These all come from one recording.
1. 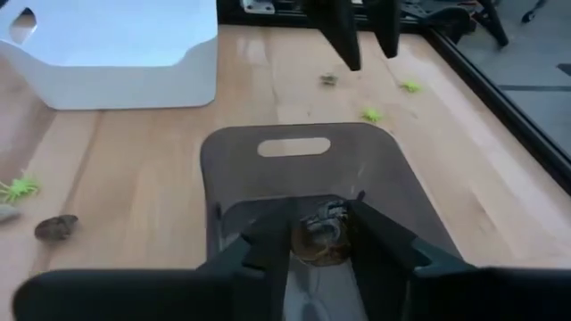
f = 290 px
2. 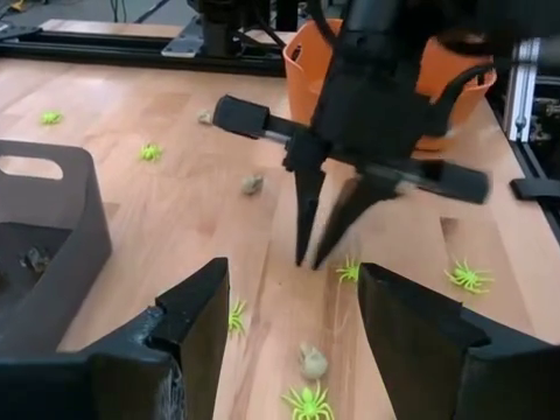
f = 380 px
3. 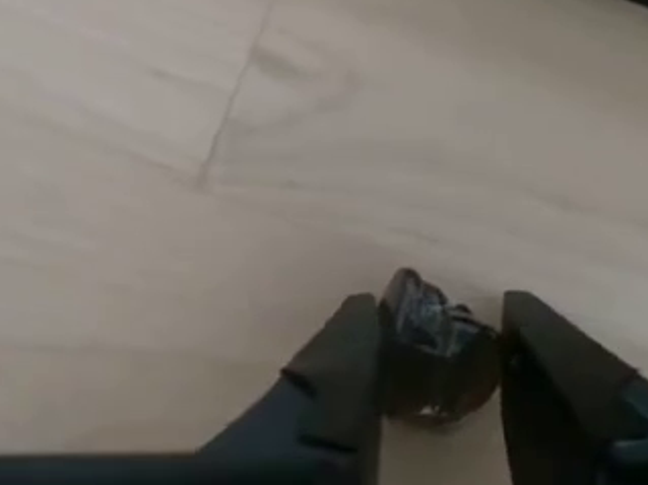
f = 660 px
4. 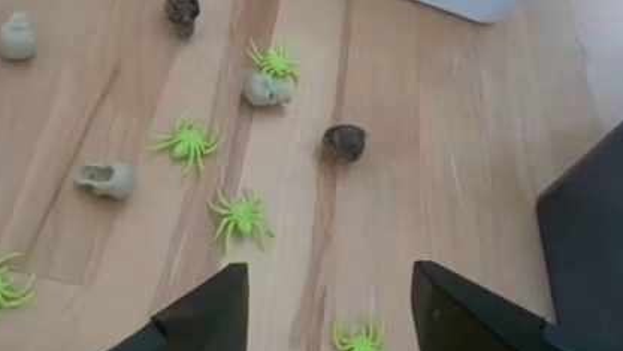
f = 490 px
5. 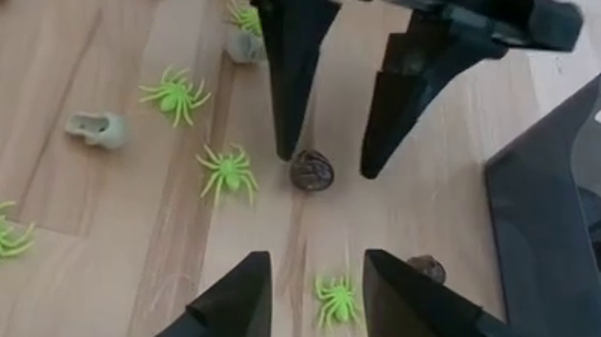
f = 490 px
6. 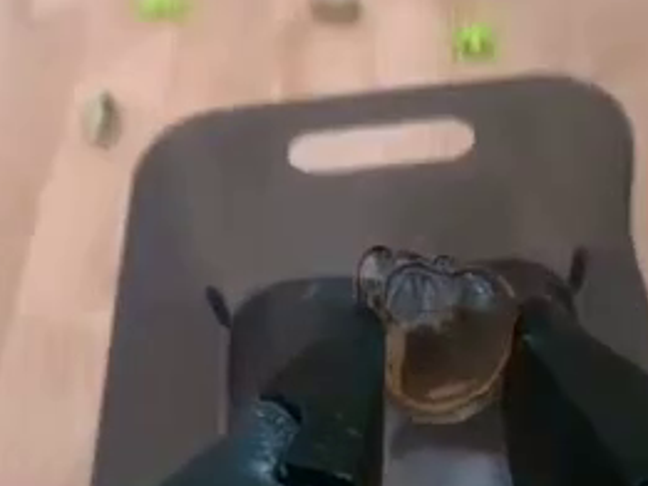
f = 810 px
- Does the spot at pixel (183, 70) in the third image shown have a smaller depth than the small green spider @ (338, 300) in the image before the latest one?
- yes
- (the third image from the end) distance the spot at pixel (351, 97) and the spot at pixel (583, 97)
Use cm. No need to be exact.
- 19 cm
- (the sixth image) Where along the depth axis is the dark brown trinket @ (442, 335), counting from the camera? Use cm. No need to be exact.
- 10 cm
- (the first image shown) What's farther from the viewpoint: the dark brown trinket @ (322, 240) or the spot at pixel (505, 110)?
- the spot at pixel (505, 110)
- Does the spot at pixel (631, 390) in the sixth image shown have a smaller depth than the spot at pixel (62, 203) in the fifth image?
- yes
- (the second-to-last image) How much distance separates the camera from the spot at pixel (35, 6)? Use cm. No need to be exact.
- 22 cm
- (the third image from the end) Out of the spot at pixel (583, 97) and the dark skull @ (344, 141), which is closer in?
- the dark skull @ (344, 141)
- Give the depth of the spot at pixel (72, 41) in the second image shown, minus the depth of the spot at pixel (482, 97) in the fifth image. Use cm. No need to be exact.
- 25 cm
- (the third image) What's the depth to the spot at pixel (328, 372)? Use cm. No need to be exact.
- 8 cm
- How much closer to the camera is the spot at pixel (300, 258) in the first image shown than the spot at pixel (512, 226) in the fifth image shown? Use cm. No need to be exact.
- 18 cm
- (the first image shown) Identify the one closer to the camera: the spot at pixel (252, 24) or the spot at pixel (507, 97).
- the spot at pixel (507, 97)
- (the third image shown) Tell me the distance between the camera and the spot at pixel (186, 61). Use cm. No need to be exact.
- 12 cm
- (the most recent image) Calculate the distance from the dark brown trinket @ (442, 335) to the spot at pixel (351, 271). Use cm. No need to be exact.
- 19 cm
